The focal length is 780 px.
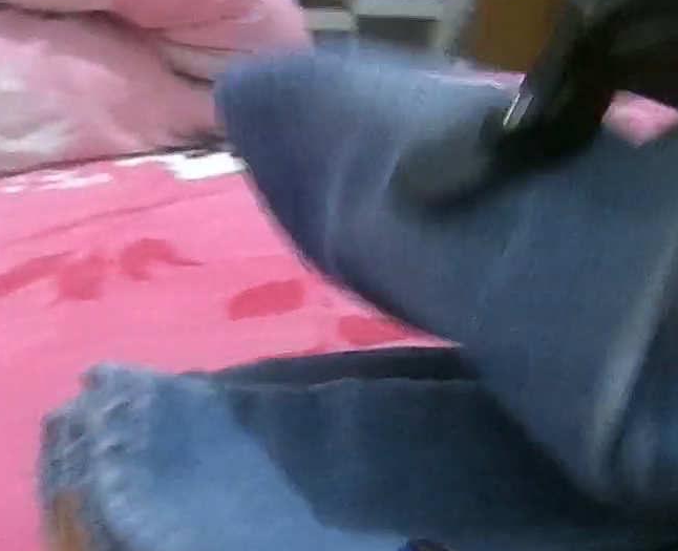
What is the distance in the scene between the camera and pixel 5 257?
49.2 cm

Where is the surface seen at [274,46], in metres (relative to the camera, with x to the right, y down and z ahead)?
(-0.056, -0.225, 0.751)

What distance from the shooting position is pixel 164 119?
29.30 inches

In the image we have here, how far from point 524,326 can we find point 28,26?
62.7 centimetres

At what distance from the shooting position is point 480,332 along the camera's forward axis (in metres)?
0.198

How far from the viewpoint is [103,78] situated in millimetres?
700

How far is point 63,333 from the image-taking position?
0.398 m

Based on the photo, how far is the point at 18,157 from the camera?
2.200 feet

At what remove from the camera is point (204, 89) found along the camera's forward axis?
77.1 cm

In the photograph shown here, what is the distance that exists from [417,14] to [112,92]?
181.5 cm

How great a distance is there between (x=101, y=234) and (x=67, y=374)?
0.199 meters

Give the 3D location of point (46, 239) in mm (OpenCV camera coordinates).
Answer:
(-204, -27, 526)

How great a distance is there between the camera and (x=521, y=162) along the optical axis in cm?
18.6

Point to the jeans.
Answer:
(351, 509)
